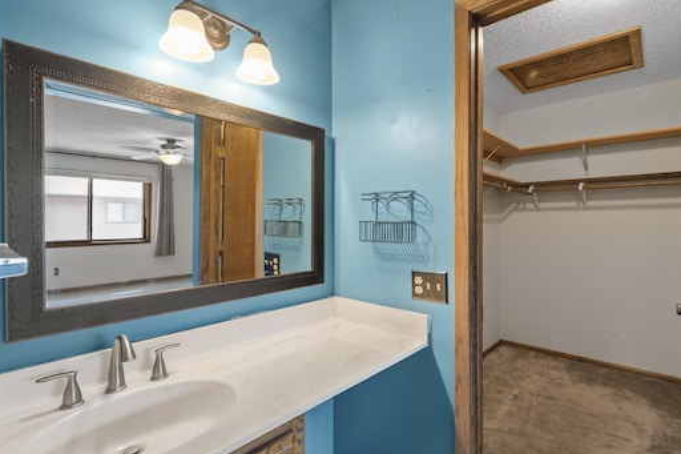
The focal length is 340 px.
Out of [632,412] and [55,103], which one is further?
[632,412]

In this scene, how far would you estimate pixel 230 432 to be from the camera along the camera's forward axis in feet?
2.73

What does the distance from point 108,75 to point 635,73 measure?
3.43m

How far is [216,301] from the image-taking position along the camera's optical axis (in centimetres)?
139

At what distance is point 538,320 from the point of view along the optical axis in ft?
10.8

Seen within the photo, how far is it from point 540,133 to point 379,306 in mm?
2746

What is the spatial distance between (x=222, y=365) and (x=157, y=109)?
92 cm

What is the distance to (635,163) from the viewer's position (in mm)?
2755

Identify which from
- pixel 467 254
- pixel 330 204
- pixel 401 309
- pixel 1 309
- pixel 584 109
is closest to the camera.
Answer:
pixel 1 309

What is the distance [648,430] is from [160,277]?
2.92 m

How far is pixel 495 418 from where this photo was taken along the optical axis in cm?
225

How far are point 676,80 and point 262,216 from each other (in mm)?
3393

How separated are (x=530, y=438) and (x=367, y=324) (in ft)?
4.57

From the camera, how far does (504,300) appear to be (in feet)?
11.6

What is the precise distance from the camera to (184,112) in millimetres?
1326

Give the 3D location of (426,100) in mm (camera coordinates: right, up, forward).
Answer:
(373, 539, 1438)

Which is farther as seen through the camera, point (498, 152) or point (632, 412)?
point (498, 152)

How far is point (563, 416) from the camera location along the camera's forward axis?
222 cm

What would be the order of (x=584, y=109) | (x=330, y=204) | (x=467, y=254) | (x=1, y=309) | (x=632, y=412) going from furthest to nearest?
1. (x=584, y=109)
2. (x=632, y=412)
3. (x=330, y=204)
4. (x=467, y=254)
5. (x=1, y=309)

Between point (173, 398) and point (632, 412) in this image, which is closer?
point (173, 398)

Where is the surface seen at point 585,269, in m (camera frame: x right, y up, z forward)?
(2.32, -0.40, 3.02)

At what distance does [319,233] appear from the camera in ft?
5.80

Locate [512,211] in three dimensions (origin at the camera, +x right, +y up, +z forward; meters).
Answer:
(1.83, 0.17, 3.47)
